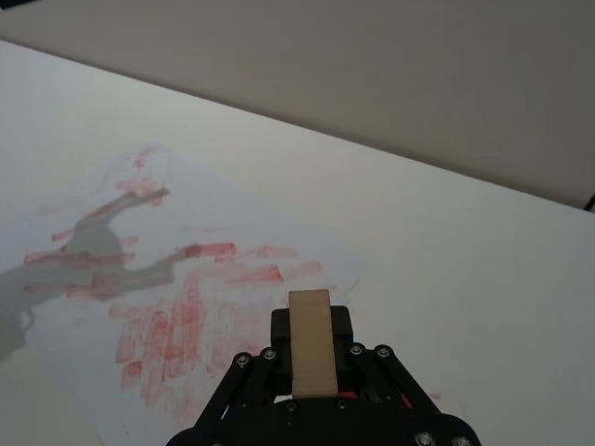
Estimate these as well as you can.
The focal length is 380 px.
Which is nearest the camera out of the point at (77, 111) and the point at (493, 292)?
the point at (493, 292)

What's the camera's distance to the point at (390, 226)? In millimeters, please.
328 millimetres

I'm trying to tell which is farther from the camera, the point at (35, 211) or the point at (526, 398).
the point at (35, 211)

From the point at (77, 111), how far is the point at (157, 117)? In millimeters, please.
105 millimetres

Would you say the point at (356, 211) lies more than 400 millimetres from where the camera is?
no

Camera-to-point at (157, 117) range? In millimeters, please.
449 millimetres

